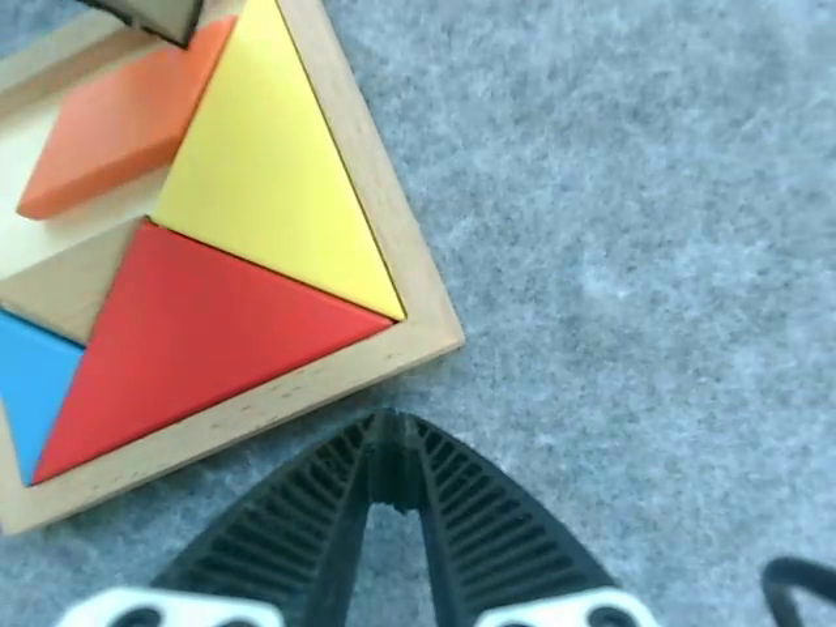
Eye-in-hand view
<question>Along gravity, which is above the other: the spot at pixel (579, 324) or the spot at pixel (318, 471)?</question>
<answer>the spot at pixel (318, 471)</answer>
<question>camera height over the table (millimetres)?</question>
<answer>136 mm</answer>
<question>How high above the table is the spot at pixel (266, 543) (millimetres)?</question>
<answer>52 mm</answer>
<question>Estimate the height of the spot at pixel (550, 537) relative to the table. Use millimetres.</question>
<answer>43 mm</answer>
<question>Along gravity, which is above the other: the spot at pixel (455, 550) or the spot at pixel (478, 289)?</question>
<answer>the spot at pixel (455, 550)</answer>
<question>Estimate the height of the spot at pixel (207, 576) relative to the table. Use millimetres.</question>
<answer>59 mm</answer>
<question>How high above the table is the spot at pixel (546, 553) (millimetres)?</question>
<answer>45 mm</answer>
